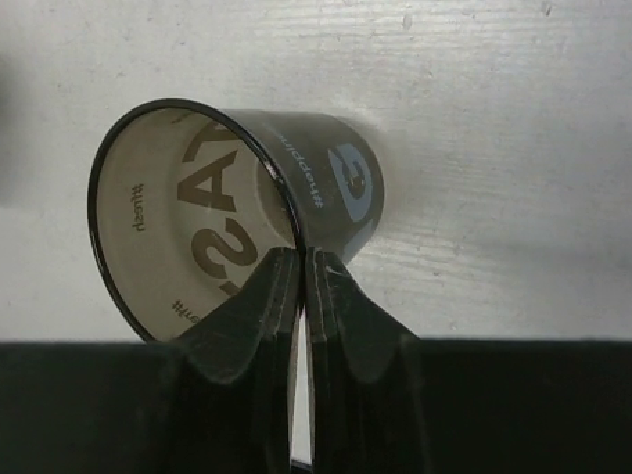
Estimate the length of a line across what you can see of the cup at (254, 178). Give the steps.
Physical size ≈ 11.4 cm
Endpoints: (94, 249), (358, 133)
Size in pixels = sqrt((358 - 94)^2 + (249 - 133)^2) = 288 px
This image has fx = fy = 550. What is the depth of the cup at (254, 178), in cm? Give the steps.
Depth = focal length * physical size / size in pixels = 550 * 11.4 / 288 = 21.8 cm
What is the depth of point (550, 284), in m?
0.22
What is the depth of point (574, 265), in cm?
21.1
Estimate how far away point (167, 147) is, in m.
0.20
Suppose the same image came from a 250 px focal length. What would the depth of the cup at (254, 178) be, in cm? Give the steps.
Depth = focal length * physical size / size in pixels = 250 * 11.4 / 288 = 9.9 cm
